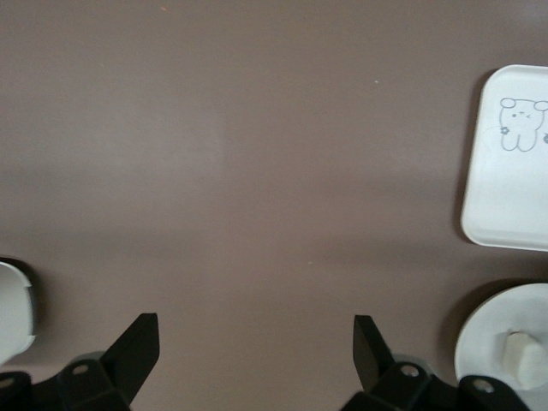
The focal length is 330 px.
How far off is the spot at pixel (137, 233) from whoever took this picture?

The estimated depth of the spot at pixel (137, 233) from the camera is 0.445 metres.

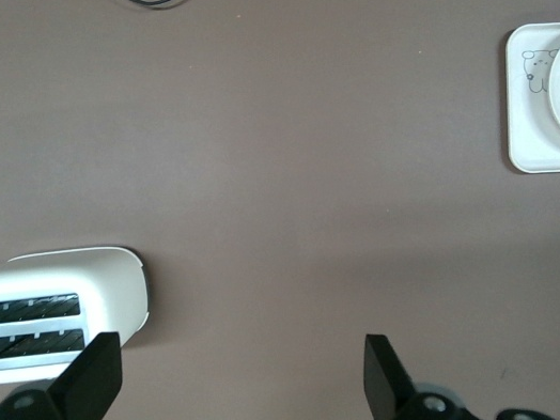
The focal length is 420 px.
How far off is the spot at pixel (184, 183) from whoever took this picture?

The estimated depth of the spot at pixel (184, 183) from the camera is 0.624 metres.

